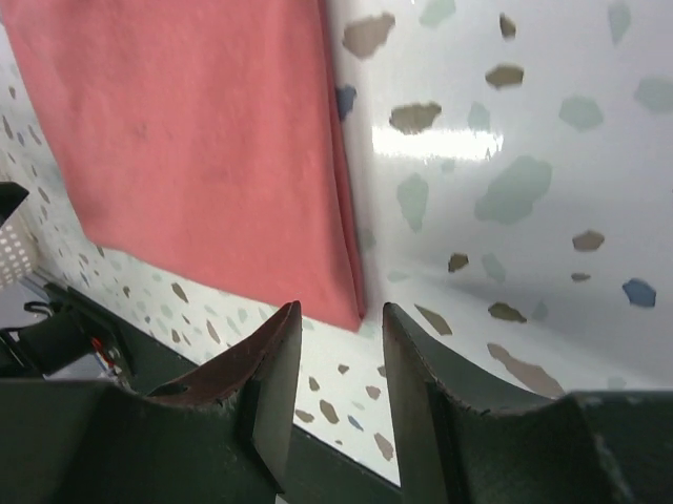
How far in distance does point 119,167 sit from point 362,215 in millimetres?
168

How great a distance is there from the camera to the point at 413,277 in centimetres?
16.8

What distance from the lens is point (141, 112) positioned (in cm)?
21.0

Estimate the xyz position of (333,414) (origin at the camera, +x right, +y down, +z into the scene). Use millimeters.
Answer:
(-7, 97, 256)

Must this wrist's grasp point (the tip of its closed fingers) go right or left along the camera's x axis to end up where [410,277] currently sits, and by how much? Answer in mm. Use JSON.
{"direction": "right", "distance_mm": 28}

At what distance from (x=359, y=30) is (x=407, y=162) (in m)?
0.046

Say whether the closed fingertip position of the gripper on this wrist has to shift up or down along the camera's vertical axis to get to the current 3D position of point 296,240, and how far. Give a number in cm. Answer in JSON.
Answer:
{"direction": "up", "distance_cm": 2.5}

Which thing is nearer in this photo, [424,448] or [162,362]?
[424,448]

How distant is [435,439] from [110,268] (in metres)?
0.402

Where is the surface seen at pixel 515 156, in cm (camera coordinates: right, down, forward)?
(5.1, -3.0, 12.3)

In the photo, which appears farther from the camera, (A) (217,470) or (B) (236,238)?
(B) (236,238)

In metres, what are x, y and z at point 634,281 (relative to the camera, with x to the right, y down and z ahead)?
(0.084, 0.007, 0.118)

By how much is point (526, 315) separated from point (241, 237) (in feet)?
0.439

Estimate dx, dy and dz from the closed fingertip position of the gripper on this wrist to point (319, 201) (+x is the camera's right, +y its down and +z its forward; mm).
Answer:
(-8, -40, 10)

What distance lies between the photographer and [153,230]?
0.256m

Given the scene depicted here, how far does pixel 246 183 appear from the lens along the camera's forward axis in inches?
7.26

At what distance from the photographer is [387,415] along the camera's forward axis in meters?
0.222

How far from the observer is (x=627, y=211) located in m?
0.111

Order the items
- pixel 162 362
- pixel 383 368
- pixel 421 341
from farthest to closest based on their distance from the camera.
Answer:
1. pixel 162 362
2. pixel 383 368
3. pixel 421 341

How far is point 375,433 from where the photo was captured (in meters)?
0.237

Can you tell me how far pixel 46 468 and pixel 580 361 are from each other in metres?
0.151

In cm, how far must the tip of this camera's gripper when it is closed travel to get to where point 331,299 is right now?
3.3

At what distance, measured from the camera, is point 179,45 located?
6.76 inches

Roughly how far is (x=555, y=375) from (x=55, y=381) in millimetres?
155

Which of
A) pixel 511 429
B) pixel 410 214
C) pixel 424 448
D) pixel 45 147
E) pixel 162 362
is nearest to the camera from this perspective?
pixel 511 429

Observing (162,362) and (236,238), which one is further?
(162,362)

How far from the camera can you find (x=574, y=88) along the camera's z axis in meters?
0.106
